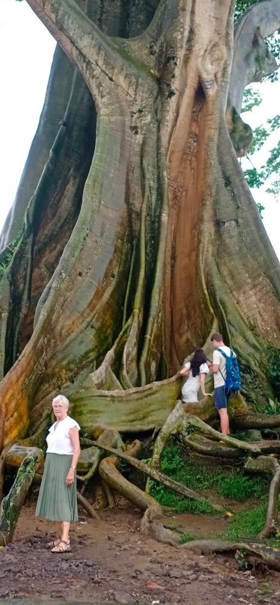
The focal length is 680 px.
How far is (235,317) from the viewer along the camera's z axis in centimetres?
826

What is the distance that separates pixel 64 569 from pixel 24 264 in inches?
206

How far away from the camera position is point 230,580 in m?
4.32

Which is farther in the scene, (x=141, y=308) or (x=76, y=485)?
(x=141, y=308)

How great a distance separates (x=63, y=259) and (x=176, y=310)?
1.73 metres

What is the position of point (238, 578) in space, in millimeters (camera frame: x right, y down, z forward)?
(605, 1697, 4392)

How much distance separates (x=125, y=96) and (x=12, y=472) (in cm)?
486

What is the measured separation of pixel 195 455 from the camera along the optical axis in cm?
668

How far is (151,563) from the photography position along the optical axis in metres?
4.63

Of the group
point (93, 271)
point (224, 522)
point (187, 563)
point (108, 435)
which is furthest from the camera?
point (93, 271)

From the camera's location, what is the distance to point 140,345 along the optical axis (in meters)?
7.83

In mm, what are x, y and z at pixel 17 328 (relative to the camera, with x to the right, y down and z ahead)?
(-1589, 340, 8903)

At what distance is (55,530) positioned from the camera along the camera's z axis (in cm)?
553

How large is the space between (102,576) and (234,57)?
931 cm

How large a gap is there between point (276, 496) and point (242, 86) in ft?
27.2

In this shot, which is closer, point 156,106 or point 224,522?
point 224,522

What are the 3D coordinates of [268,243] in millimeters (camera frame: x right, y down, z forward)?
(1603, -745, 8605)

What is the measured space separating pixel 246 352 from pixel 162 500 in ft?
8.28

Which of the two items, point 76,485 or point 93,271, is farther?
point 93,271

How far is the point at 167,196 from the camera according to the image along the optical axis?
858 cm

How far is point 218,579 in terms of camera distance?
4.34m

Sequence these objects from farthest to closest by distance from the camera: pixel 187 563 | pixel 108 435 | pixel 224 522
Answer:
pixel 108 435 > pixel 224 522 > pixel 187 563

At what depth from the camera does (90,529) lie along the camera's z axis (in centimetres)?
559
